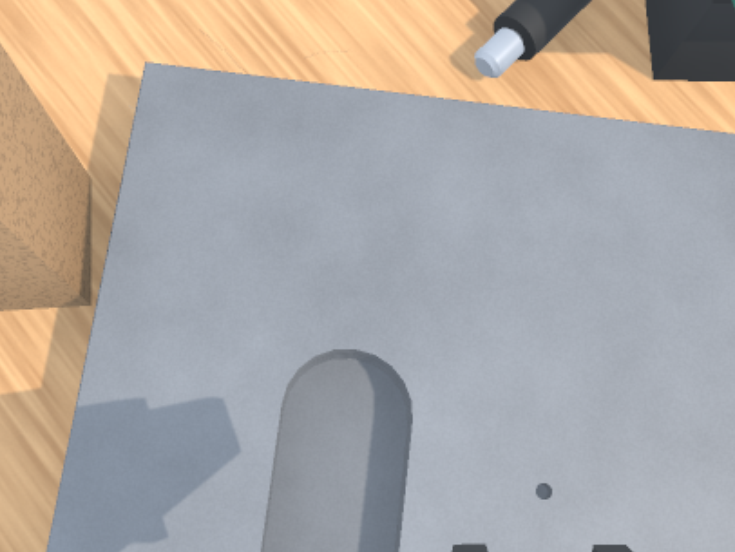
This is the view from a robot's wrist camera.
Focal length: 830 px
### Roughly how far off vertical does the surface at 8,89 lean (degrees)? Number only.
0

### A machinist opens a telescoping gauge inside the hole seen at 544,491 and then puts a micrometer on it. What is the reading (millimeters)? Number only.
4

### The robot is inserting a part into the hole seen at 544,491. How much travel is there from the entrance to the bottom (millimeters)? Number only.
4

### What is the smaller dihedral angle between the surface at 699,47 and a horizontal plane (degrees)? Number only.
90

